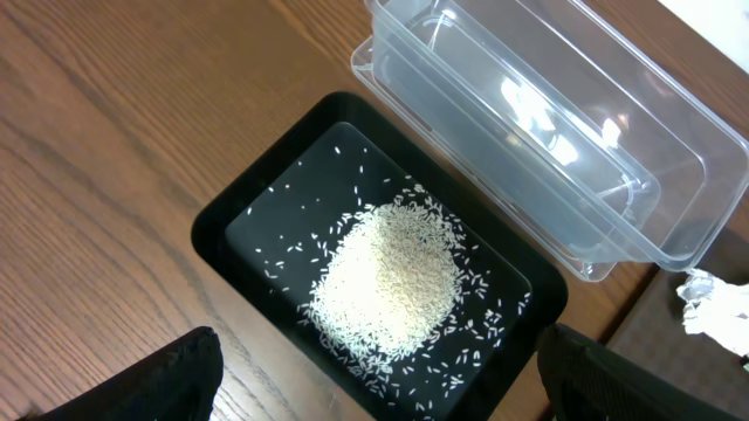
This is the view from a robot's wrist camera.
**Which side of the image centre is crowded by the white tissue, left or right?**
right

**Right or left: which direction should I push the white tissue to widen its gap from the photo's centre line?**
right

